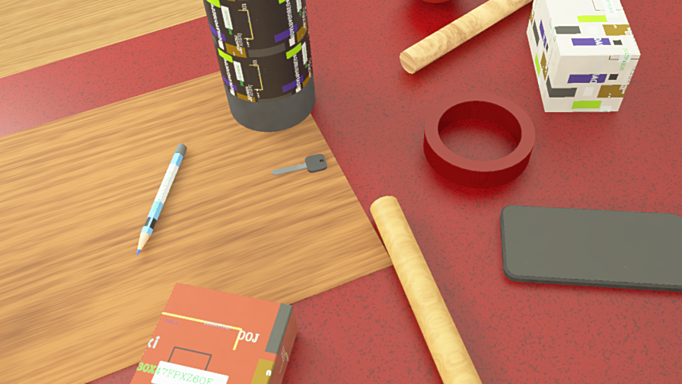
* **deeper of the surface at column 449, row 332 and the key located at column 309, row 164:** the key located at column 309, row 164
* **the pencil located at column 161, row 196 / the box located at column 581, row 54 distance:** 39.5 centimetres
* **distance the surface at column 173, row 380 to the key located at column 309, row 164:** 23.8 centimetres
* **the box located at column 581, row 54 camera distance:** 57.9 centimetres
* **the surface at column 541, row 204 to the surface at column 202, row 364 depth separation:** 12.1 centimetres
